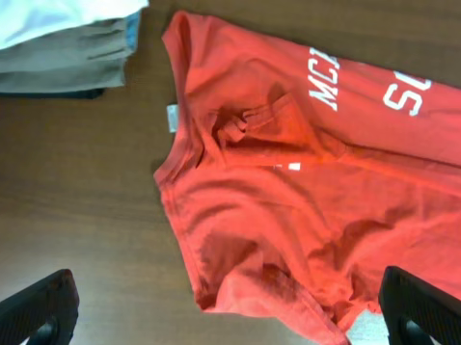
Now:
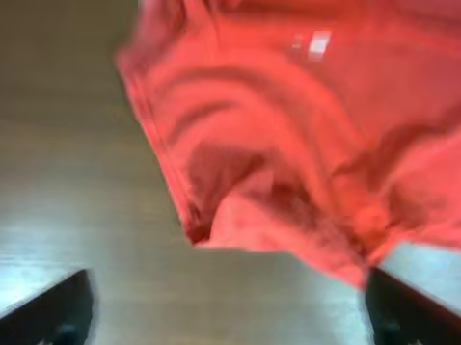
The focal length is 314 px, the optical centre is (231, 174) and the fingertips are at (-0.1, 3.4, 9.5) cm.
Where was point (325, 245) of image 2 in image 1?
[304, 312]
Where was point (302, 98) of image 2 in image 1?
[283, 202]
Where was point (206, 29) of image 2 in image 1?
[216, 155]
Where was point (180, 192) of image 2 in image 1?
[194, 269]
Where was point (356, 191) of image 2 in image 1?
[326, 270]
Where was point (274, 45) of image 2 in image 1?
[263, 166]
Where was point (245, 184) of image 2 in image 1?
[242, 264]
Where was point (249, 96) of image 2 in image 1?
[245, 200]
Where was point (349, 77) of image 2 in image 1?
[317, 187]
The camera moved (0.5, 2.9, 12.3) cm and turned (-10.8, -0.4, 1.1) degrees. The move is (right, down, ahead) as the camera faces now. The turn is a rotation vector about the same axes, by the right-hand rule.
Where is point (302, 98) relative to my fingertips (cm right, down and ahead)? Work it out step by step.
Match in image 1: (283, 202)
Lens distortion: small
Without the rotation = (283, 202) rotated by (10.8, 0.4, -1.1) degrees = (285, 142)
Shift in y = 142 - 98 = 44 px
Pixels from centre = 142 - 174 = -32 px
Depth = (focal length * move down - pixels from centre * move ahead) / shift = (314 * 2.9 - (-32) * 12.3) / 44 = (910.6 - (-393.6)) / 44 = 1304.2 / 44 = 29.6 cm
Right of the camera = (x - centre x) * depth / focal length = (302 - 231) * 29.6 / 314 = 6.7 cm
Down from the camera = (y - centre y) * depth / focal length = (98 - 174) * 29.6 / 314 = -7.2 cm
From the fingertips = (right, down, depth) - fingertips = (6.7, -7.2, 29.6) - (-0.1, 3.4, 9.5) = (6.8, -10.6, 20.1) cm
Between the fingers? no
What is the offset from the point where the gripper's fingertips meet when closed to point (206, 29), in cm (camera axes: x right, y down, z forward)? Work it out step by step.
Match in image 1: (216, 155)
Lens distortion: small
Without the rotation = (216, 155) rotated by (10.8, 0.4, -1.1) degrees = (217, 94)
Shift in y = 94 - 29 = 65 px
Pixels from centre = 94 - 174 = -80 px
Depth = (focal length * move down - pixels from centre * move ahead) / shift = (314 * 2.9 - (-80) * 12.3) / 65 = (910.6 - (-984)) / 65 = 1894.6 / 65 = 29.1 cm
Right of the camera = (x - centre x) * depth / focal length = (206 - 231) * 29.1 / 314 = -2.3 cm
Down from the camera = (y - centre y) * depth / focal length = (29 - 174) * 29.1 / 314 = -13.4 cm
From the fingertips = (right, down, depth) - fingertips = (-2.3, -13.4, 29.1) - (-0.1, 3.4, 9.5) = (-2.2, -16.8, 19.6) cm
Between the fingers? no
